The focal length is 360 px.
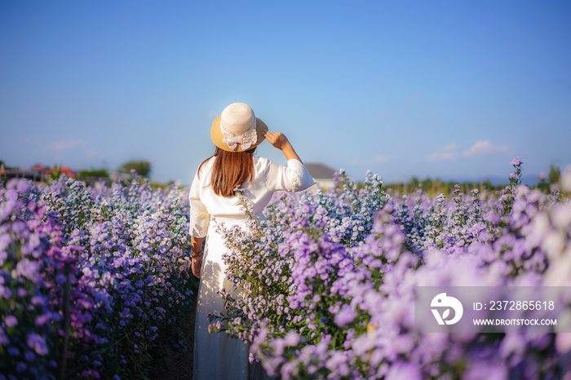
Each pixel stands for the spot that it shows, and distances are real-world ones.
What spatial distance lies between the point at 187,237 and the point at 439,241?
265 cm

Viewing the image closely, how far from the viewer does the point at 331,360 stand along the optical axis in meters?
1.60

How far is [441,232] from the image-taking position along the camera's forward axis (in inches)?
146

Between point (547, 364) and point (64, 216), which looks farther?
point (64, 216)

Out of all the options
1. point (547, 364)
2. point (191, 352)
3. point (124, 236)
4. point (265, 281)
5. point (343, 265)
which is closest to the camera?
point (547, 364)

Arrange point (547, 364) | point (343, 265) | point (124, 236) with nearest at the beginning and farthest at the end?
point (547, 364)
point (343, 265)
point (124, 236)

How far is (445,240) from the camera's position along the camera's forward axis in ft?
11.2

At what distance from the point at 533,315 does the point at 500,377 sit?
371mm

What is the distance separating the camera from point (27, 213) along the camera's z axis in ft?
10.7

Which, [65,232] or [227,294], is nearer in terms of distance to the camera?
[227,294]

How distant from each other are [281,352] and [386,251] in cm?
80

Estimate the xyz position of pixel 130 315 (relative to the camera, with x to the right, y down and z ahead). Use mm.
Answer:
(-1034, 838, 2412)

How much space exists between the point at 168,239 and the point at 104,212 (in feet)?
4.30

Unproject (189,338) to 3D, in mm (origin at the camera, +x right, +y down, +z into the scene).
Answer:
(-1146, 1771, 4336)

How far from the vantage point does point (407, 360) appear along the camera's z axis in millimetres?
1399

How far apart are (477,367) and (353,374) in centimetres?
72

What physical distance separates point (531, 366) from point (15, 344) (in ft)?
6.68

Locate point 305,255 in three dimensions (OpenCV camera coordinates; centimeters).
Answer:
(12, 38, 209)

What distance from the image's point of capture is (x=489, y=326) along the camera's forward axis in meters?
1.36

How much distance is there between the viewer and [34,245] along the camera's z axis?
1.78 m

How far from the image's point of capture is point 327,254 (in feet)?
6.91

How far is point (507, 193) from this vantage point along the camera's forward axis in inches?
118
